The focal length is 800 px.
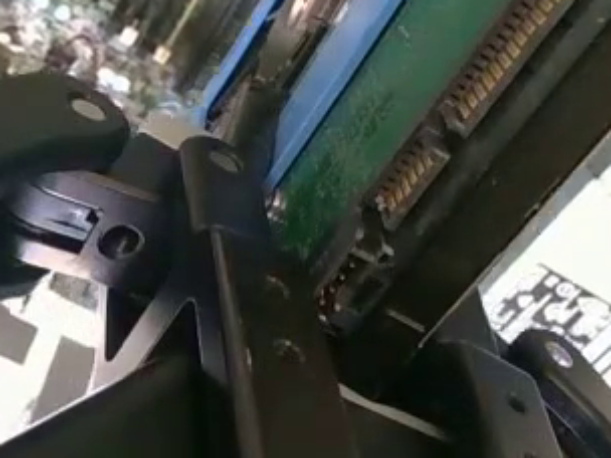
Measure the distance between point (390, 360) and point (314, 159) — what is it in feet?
0.11

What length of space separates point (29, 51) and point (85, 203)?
0.37 metres

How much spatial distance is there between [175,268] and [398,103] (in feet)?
0.12

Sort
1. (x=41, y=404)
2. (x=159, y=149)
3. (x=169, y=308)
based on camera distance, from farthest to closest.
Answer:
1. (x=41, y=404)
2. (x=159, y=149)
3. (x=169, y=308)

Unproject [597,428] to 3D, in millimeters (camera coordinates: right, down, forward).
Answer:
(40, 27, 112)

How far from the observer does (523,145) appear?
0.324ft

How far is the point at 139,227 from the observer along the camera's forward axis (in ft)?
0.36

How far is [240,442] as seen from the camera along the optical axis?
0.07 m

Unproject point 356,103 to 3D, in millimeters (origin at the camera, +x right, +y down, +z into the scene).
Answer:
(8, -19, 121)

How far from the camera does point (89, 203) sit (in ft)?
0.34

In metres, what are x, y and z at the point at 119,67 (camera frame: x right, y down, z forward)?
(-0.105, -0.091, 0.441)

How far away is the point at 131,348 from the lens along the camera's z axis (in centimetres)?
10.4

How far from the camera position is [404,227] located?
0.11 meters

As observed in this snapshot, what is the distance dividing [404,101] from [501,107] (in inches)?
0.60

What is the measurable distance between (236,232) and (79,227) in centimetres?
2.3

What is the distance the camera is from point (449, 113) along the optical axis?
0.10m

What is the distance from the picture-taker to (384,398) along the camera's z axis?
0.12m

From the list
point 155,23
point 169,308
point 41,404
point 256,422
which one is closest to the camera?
point 256,422

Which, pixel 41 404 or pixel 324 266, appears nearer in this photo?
pixel 324 266

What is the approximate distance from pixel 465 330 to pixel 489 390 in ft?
0.06

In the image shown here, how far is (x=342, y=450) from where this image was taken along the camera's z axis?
7.7cm

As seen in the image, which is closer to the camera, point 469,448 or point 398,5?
point 469,448

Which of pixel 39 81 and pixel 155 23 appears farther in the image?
pixel 155 23
